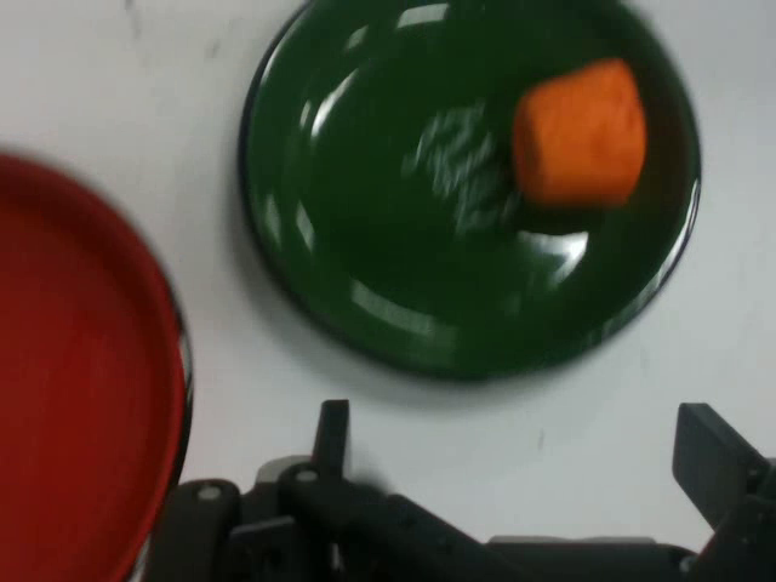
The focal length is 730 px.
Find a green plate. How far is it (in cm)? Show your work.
Location: (365, 220)
Edge pixels: (243, 190), (700, 190)
Span in pixels = 700 − 243 = 457 px
Real span ≈ 23.0 cm
Distance = focal length × real span ÷ span in pixels = 730 × 23.0 ÷ 457 = 36.7 cm
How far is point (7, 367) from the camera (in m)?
0.36
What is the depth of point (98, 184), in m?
0.39
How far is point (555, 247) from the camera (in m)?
0.38
